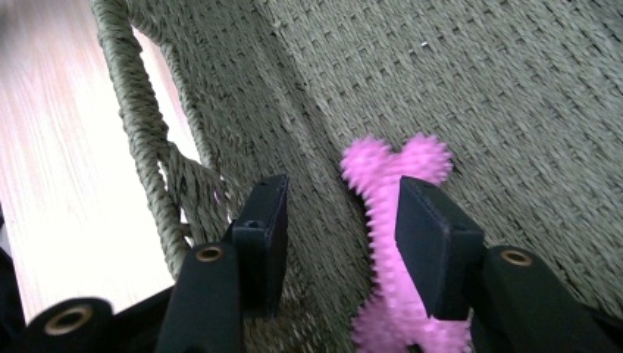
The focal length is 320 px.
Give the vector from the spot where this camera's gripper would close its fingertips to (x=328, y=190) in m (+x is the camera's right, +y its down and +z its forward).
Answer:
(0.002, 0.003, 0.095)

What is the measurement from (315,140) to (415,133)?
0.06m

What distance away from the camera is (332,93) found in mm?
218

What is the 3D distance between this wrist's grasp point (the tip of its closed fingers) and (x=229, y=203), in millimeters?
56

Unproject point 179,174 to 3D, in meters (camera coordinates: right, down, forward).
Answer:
(-0.048, -0.001, 0.116)

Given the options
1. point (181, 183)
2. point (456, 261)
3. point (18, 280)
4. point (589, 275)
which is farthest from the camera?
point (18, 280)

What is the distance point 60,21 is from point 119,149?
165 mm

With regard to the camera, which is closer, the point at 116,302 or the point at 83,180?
the point at 116,302

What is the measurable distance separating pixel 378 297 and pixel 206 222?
107mm

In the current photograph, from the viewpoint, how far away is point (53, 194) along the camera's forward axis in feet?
0.91

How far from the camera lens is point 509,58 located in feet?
0.63

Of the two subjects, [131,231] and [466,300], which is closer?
[466,300]

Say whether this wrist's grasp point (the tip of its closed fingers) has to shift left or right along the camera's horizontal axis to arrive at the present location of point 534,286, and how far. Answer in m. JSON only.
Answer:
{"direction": "right", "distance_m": 0.031}

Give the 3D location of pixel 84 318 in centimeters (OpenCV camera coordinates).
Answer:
(-3.8, 2.4, 5.3)

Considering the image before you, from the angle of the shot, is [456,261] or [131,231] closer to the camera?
[456,261]

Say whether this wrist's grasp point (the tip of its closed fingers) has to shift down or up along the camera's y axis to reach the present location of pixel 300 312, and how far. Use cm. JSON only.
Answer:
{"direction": "down", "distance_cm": 6.7}

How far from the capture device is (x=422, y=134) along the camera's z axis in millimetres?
198

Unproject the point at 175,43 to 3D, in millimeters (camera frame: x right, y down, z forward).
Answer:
(-78, -77, 184)

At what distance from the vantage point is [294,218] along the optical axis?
209mm

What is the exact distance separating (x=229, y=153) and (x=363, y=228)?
0.09 m

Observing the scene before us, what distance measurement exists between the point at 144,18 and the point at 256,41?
0.319 feet

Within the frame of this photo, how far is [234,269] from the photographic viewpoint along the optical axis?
0.06m

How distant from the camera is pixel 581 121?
0.18 m

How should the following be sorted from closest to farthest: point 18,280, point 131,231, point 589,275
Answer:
point 589,275
point 131,231
point 18,280

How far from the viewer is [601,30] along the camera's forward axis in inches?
7.20

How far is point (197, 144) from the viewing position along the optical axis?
0.15 metres

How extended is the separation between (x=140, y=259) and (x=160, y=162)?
0.17 m
